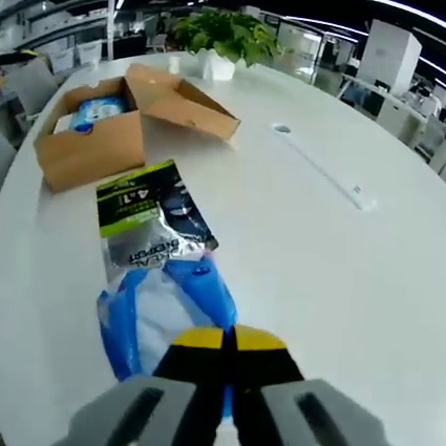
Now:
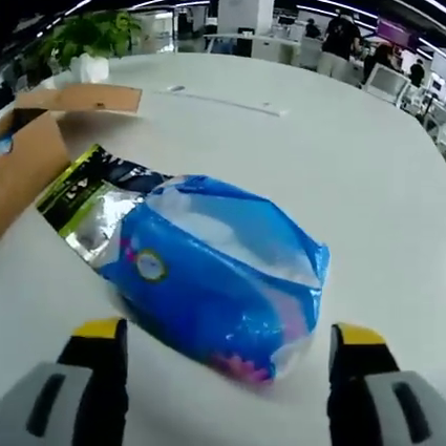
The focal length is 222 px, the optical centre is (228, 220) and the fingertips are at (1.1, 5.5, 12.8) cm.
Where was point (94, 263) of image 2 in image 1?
[111, 276]
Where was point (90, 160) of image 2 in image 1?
[160, 173]
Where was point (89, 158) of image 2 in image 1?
[160, 171]
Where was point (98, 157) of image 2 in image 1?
[167, 175]
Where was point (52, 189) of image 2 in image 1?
[117, 181]
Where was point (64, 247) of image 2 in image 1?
[98, 242]
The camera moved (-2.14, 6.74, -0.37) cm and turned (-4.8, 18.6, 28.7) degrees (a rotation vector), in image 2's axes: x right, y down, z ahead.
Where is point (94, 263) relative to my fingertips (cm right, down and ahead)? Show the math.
Match in image 1: (111, 276)
Lens distortion: too large to triangulate
Estimated depth ≈ 15.9 cm
Right of the camera ≈ -11.2 cm
Down from the camera ≈ 3.6 cm
From the fingertips = (right, down, depth) - fingertips = (-11.2, 3.6, 15.9) - (1.1, 5.5, 12.8) = (-12.3, -1.9, 3.1) cm
If I closed now, would that point be between the fingertips? no
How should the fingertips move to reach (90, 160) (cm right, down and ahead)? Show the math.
Match in image 1: (160, 173)
Lens distortion: too large to triangulate
Estimated depth ≈ 23.9 cm
Right of the camera ≈ -17.9 cm
Down from the camera ≈ -7.9 cm
From the fingertips = (right, down, depth) - fingertips = (-17.9, -7.9, 23.9) - (1.1, 5.5, 12.8) = (-19.0, -13.4, 11.1) cm
If I closed now, would that point be between the fingertips? no
